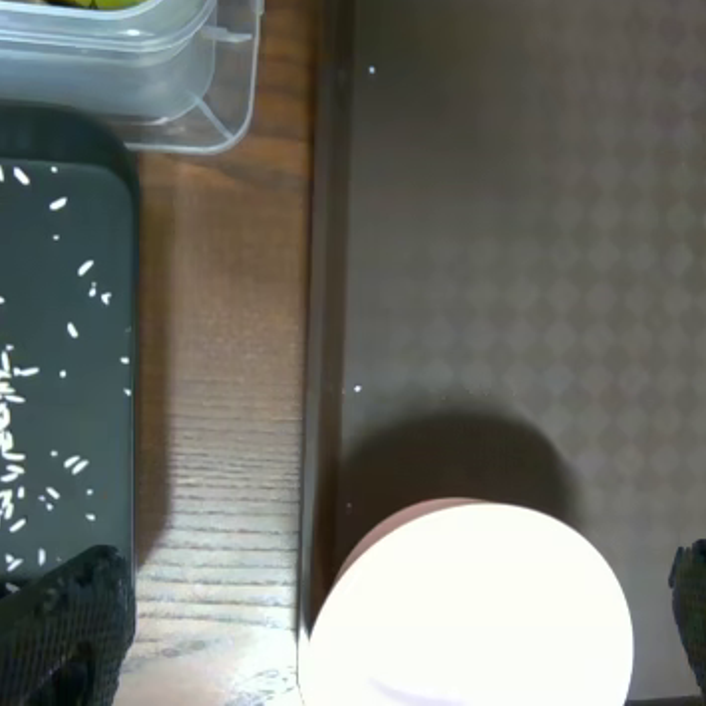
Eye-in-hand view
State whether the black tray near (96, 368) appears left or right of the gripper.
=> Left, I think.
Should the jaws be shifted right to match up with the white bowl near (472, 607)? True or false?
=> True
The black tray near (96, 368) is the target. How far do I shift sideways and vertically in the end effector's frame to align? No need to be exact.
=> Go 11 centimeters to the left and 4 centimeters down.
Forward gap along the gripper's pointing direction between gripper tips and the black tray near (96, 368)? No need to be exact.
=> 14 centimeters or so.
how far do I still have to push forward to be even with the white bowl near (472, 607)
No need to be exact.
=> 9 centimeters along the approach axis.
